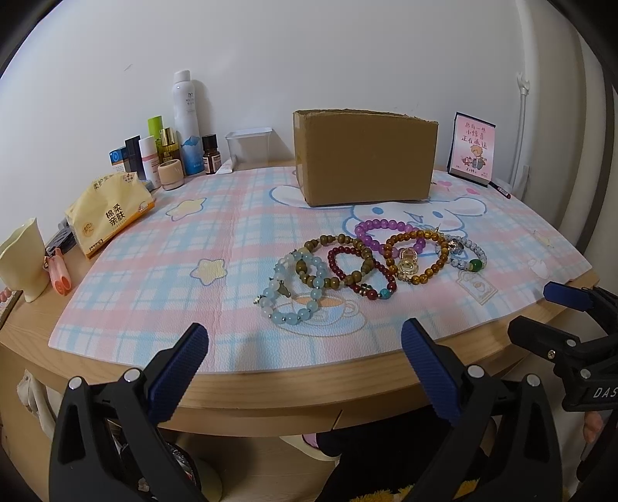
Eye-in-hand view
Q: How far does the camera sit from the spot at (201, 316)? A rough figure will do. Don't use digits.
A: Six inches
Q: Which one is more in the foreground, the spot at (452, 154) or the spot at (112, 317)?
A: The spot at (112, 317)
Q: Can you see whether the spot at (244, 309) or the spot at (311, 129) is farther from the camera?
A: The spot at (311, 129)
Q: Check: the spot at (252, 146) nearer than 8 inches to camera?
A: Nope
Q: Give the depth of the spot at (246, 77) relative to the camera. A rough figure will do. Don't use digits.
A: Fifteen inches
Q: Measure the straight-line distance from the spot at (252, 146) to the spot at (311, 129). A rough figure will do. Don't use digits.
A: Ten inches
